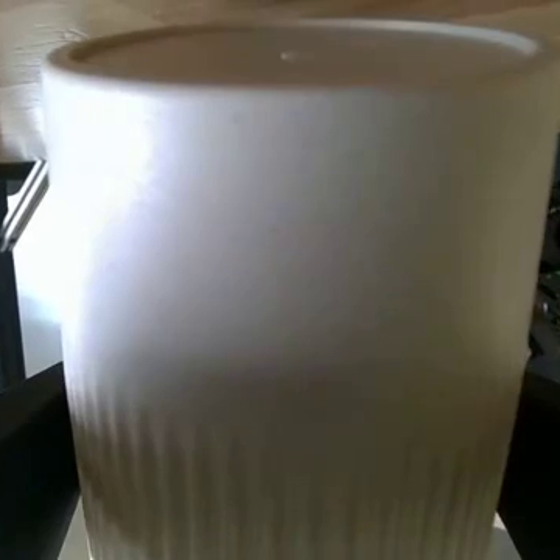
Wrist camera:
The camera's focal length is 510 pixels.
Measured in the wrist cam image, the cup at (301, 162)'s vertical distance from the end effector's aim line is 49 millimetres up.
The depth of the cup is 52 millimetres.
